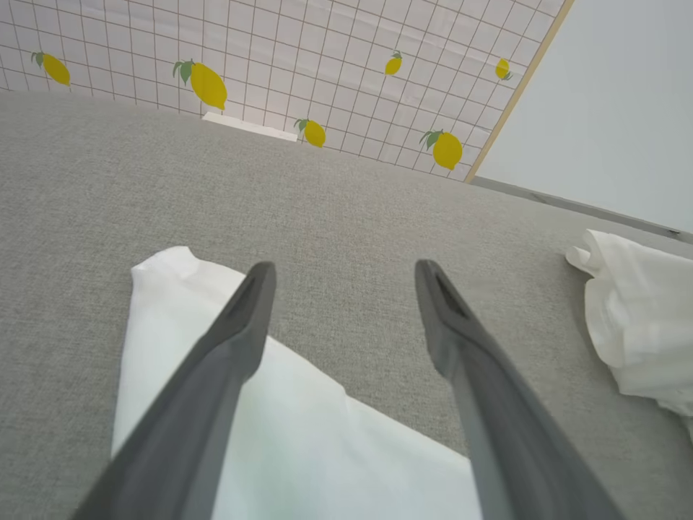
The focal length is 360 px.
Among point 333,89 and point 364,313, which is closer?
point 364,313

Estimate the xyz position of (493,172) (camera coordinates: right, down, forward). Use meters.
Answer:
(0.468, -0.279, 1.131)

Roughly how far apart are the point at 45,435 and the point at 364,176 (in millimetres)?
293

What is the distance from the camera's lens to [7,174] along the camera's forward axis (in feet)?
0.703

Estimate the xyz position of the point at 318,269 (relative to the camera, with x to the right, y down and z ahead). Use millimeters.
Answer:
(-18, 5, 222)

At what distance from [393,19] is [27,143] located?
68.2cm

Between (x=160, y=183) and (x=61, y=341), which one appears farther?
(x=160, y=183)

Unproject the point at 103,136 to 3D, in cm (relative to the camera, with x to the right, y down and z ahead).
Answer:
(-19.7, -10.0, 27.0)

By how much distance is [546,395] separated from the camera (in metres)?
0.202

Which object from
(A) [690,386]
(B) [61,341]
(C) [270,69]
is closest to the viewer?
(B) [61,341]

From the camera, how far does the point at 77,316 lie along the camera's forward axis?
0.159 meters

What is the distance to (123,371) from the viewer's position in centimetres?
14.7

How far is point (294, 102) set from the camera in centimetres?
79.5

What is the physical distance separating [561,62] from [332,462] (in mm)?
1123

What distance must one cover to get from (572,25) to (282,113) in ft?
2.444

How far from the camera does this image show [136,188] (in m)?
0.233

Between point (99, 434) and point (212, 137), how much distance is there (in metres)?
0.261

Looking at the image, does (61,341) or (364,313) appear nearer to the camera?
(61,341)

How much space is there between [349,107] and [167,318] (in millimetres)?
755

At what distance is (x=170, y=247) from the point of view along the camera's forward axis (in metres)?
0.203

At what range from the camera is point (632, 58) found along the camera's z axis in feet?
2.960

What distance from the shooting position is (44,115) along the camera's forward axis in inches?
10.91

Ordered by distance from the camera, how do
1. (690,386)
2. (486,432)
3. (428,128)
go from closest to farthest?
(486,432)
(690,386)
(428,128)
